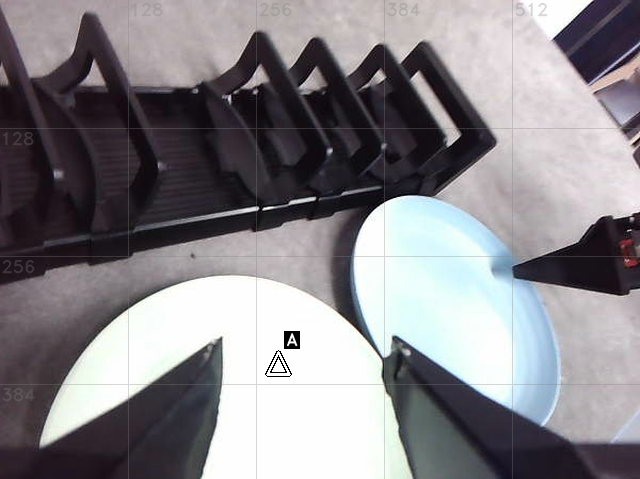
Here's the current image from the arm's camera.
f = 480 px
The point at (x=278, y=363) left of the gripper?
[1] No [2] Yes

2

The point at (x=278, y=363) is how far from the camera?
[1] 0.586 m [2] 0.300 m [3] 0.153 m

2

